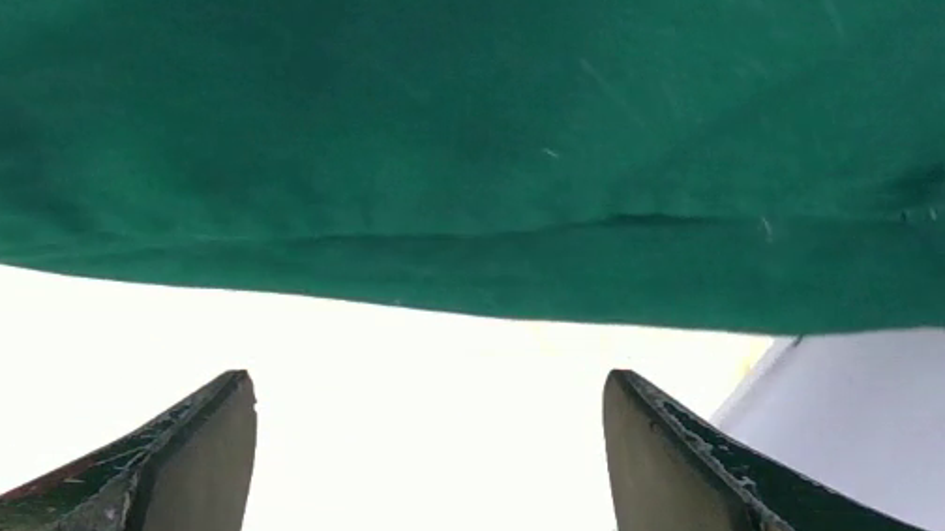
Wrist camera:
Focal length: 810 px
**quick check: the dark green cloth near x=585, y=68 left or right of the tool tip**
right

**How far is it, along the gripper's heading, from the fingertips to the dark green cloth? Report lengths in millimetres.**
74

